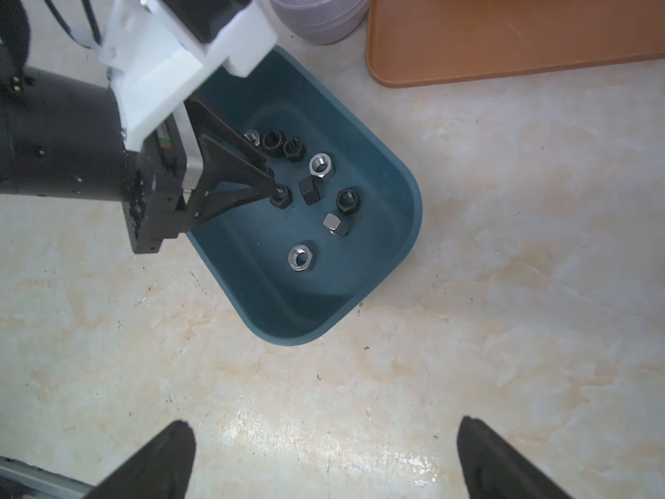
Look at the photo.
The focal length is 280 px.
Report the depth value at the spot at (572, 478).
19.7 centimetres.
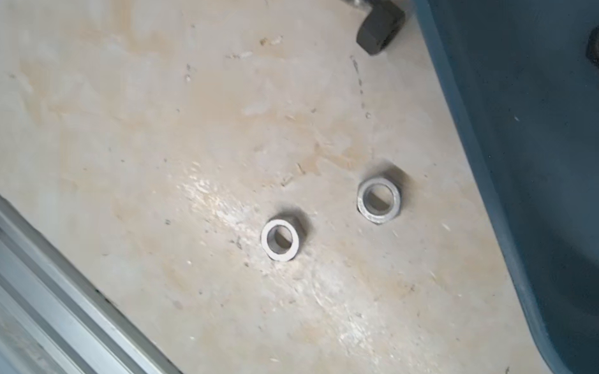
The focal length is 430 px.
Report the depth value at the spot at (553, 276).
22.3 centimetres.
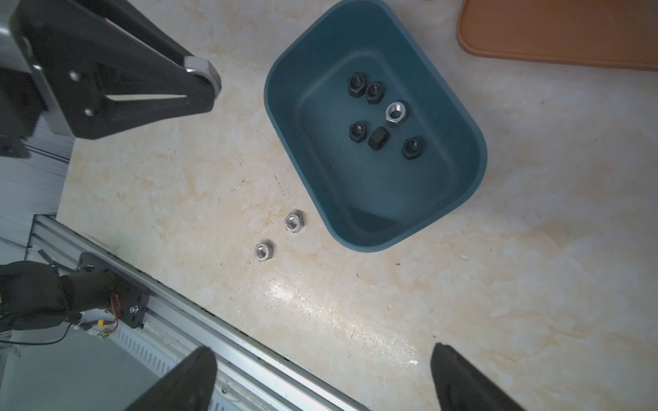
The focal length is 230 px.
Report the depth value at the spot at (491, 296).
24.6 centimetres.
